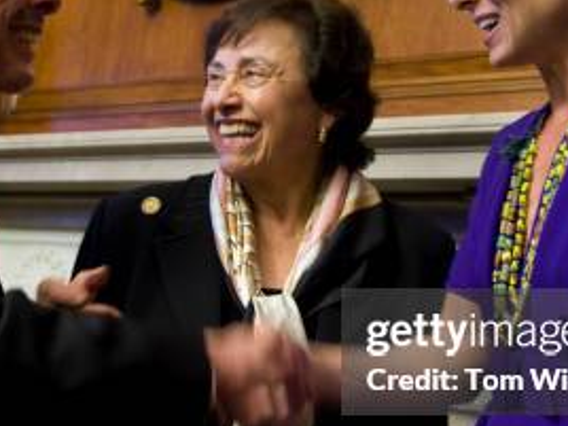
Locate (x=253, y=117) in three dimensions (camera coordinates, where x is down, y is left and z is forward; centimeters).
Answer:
(-16, 5, 170)

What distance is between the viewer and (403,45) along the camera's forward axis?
2352mm

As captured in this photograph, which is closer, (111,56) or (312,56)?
(312,56)

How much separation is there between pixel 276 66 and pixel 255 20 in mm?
103

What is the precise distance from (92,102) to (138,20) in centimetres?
26

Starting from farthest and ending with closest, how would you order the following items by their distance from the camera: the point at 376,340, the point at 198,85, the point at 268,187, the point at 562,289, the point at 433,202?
the point at 198,85
the point at 433,202
the point at 268,187
the point at 376,340
the point at 562,289

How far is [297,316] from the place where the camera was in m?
1.52

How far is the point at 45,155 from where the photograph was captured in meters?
2.58

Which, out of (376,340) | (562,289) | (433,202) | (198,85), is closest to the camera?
(562,289)

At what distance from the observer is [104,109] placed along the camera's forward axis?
2.78 m

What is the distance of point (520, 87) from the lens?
2.11 m

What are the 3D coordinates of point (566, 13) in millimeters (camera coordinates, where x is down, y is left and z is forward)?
(-241, -342, 1260)

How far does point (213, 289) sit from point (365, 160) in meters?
0.39

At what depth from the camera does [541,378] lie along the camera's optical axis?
1142 millimetres

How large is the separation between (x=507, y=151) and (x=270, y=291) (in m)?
0.48

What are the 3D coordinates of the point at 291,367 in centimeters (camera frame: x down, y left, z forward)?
(18, -1, 123)

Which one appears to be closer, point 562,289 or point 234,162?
point 562,289

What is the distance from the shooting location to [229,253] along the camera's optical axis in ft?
5.35

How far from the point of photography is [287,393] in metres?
1.24

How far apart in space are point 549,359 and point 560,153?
24cm

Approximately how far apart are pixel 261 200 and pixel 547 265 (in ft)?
2.32

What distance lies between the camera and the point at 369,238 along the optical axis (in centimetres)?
160
